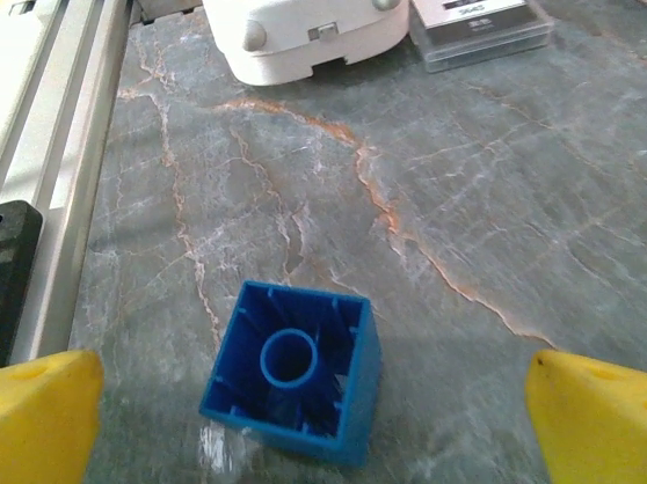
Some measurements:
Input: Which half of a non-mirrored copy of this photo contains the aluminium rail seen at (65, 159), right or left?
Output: left
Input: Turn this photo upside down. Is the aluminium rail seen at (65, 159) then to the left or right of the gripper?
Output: right
